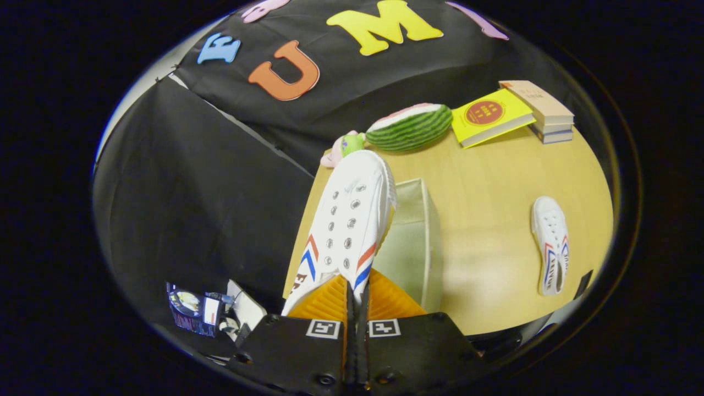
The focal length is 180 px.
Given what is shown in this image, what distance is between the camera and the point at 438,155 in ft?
1.616

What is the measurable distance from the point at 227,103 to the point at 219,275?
3.384ft

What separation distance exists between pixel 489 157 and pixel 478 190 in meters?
0.131

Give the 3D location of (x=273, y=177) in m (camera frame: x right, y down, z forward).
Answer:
(-0.459, -0.144, 0.894)

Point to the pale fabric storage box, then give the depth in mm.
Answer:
(418,241), 383 mm

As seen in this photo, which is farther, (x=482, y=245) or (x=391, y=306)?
(x=482, y=245)

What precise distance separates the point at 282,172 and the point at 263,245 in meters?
0.482

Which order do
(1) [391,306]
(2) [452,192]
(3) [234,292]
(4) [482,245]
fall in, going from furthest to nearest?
1. (3) [234,292]
2. (2) [452,192]
3. (4) [482,245]
4. (1) [391,306]

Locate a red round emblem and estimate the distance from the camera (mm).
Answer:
(493, 116), 335 mm

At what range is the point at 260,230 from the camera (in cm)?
85.6

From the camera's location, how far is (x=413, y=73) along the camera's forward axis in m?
0.475

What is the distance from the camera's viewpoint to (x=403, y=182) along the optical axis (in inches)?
11.47

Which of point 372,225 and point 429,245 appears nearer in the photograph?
point 372,225

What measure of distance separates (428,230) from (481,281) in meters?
0.223

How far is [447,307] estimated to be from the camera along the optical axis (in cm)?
26.8

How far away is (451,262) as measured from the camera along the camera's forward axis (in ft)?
1.073

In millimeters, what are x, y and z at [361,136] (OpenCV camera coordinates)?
(15, -266, 604)

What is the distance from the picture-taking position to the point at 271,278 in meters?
0.881

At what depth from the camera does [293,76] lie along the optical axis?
50.6 cm

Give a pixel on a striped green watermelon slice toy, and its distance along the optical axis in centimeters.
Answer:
(410, 127), 45.4 centimeters

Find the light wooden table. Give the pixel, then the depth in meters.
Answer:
(495, 220), 0.307 meters
